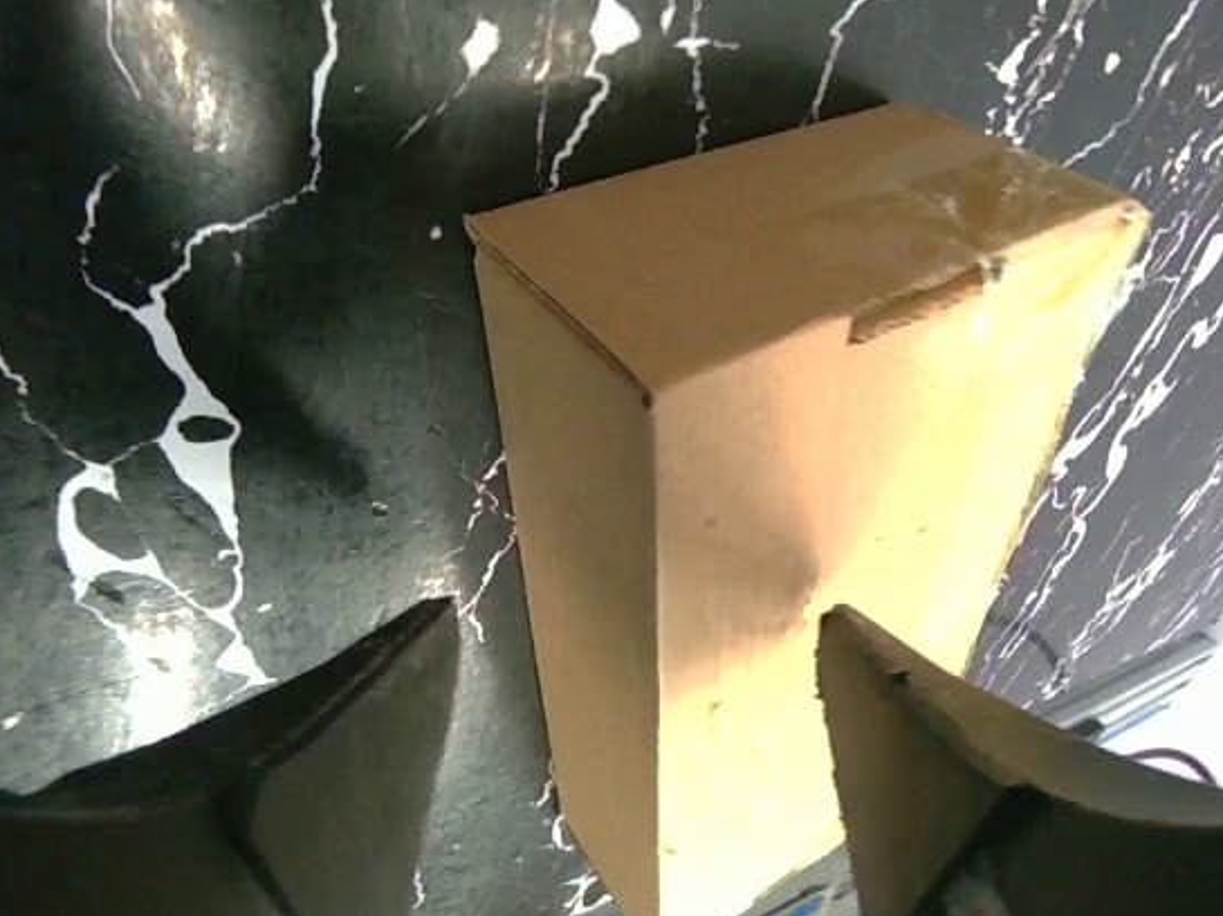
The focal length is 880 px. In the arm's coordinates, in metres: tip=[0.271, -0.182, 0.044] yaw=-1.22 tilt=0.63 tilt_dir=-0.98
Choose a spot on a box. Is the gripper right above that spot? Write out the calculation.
Box: pixel (788, 355)
Going straight down, the gripper lands at: (633, 617)
Error right in the image ≈ 0.011 m
Error up in the image ≈ 0.057 m
Image right, in the arm's axes = (cos(yaw), sin(yaw)) = (cos(-1.22), sin(-1.22)) = (0.344, -0.939)
Image up, in the arm's axes = (-sin(yaw), cos(yaw)) = (0.939, 0.344)
Move = error right * image right + error up * image up = 0.011 * (0.344, -0.939) + 0.057 * (0.939, 0.344) = (0.057, 0.009) m
Goal = tip + move = (0.271, -0.182) + (0.057, 0.009) = (0.328, -0.173) m
Length of the move = sqrt(0.057^2 + 0.009^2) = 0.058 m
Lined up (within 0.02 m)? 0.058 >= 0.02, so no
